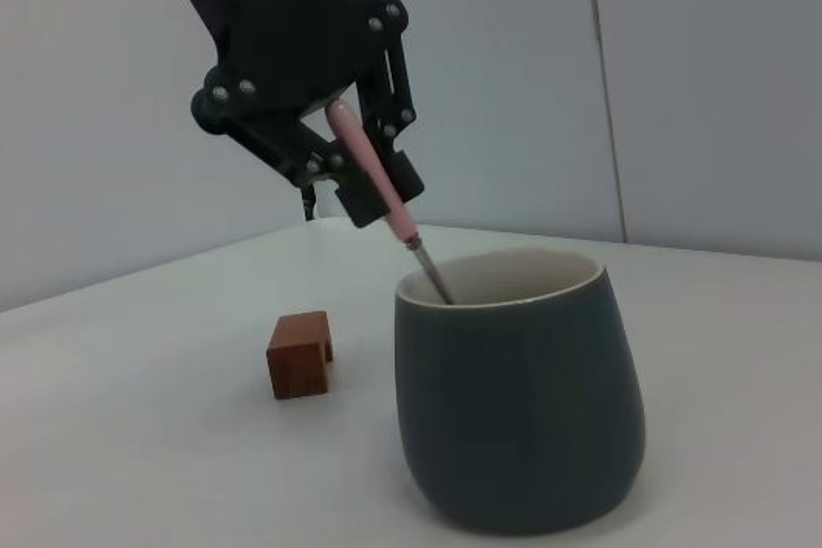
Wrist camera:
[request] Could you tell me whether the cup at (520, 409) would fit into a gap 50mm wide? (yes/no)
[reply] no
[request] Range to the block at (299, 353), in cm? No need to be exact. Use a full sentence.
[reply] The range from the camera to the block at (299, 353) is 54cm.
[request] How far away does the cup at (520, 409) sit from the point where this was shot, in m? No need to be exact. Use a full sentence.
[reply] Relative to the camera, the cup at (520, 409) sits at a depth of 0.34m.
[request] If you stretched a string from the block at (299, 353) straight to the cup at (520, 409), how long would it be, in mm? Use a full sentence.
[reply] Taking depth into account, the block at (299, 353) and the cup at (520, 409) are 217mm apart.
